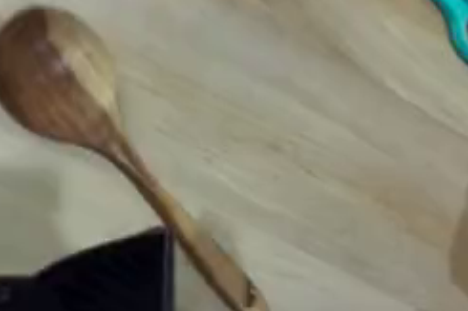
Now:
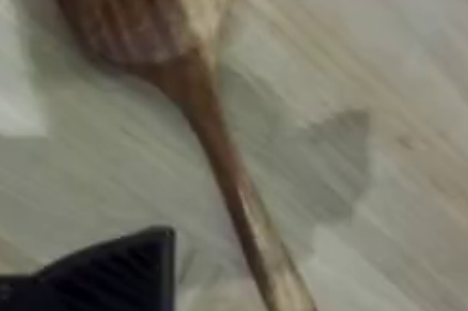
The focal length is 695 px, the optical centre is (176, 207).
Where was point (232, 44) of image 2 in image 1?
[128, 108]
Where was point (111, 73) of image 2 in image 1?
[53, 147]
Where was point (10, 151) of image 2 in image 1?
out of view
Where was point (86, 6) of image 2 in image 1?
[25, 105]
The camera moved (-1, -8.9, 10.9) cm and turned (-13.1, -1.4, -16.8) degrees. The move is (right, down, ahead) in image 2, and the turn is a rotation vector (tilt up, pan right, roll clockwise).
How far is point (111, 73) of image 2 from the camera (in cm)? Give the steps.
Match in image 1: (53, 147)
Lens distortion: small
Corrected for the turn = (53, 147) rotated by (13.1, 1.4, 16.8) degrees = (112, -49)
Disparity in y = -49 − 73 = -122 px
Pixels from centre = -49 − 207 = -256 px
Depth = (focal length × move down − pixels from centre × move ahead) / disparity = (695 × (-8.9) − (-256) × 10.9) / (-122) = (-6185.5 − (-2790.4)) / (-122) = -3395.1 / (-122) = 27.8 cm
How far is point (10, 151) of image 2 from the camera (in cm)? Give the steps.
Match in image 1: out of view, so can't triangulate
Depth ≈ 27.5 cm
